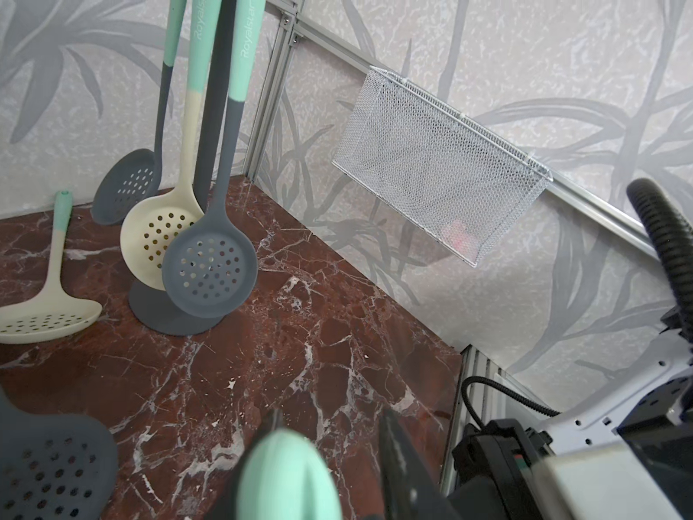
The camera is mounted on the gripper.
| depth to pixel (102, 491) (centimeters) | 25.3 |
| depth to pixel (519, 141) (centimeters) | 55.4 |
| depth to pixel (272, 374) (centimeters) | 42.8 |
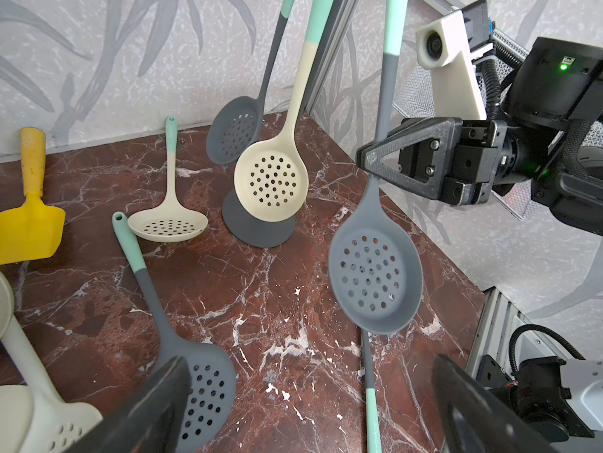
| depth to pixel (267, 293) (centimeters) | 41.3 |
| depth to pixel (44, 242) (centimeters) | 32.2 |
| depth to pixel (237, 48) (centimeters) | 53.8 |
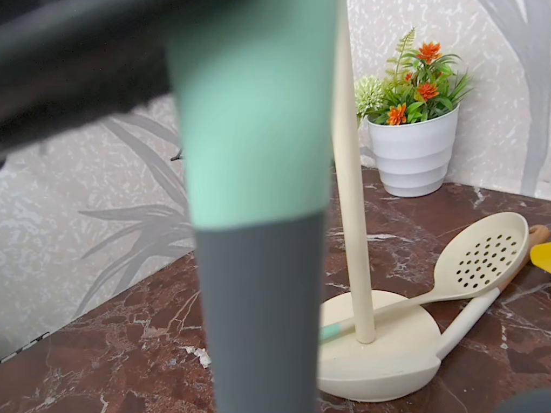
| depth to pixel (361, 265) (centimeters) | 32.3 |
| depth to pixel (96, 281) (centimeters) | 60.6 |
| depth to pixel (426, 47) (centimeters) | 51.3 |
